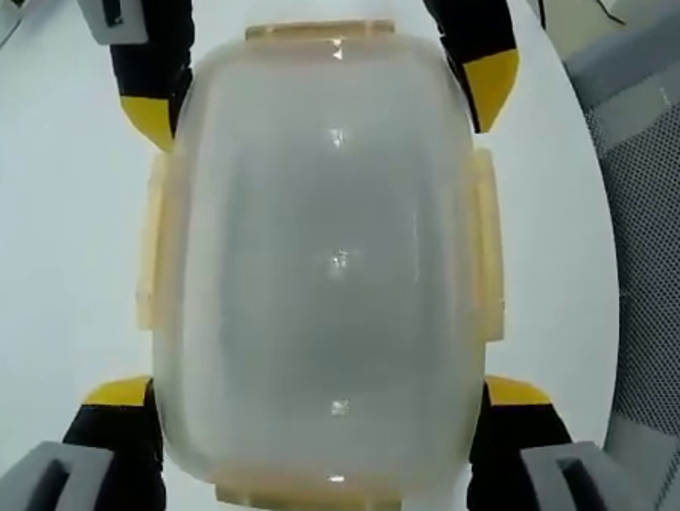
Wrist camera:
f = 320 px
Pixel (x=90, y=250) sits 6.8 inches from the camera.
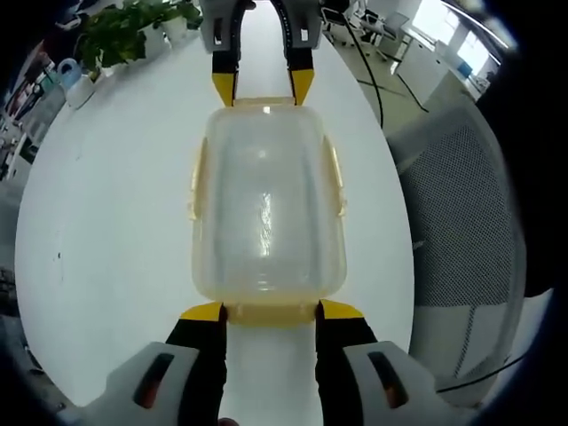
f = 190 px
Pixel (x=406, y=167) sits 9.7 inches from the camera.
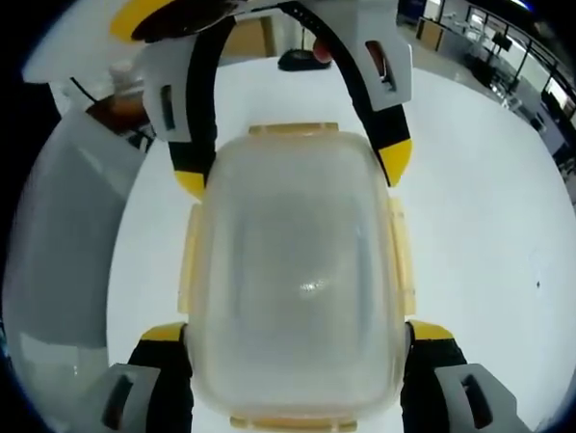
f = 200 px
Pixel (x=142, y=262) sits 7.0 inches from the camera.
